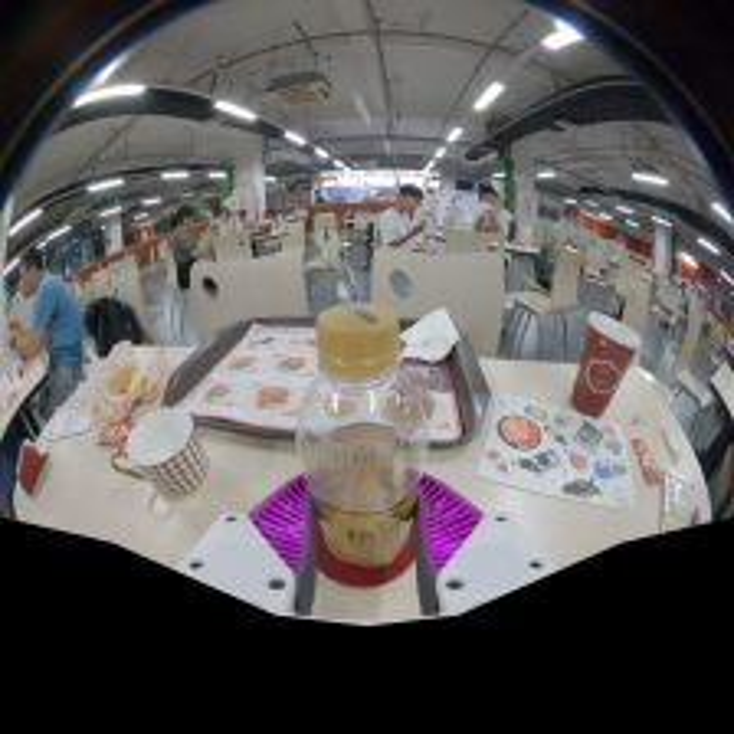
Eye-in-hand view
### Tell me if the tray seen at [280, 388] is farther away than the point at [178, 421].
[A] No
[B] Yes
B

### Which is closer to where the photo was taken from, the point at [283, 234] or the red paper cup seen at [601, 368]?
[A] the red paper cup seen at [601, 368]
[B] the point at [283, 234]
A

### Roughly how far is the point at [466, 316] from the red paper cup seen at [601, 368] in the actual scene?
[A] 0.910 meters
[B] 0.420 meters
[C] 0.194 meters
B

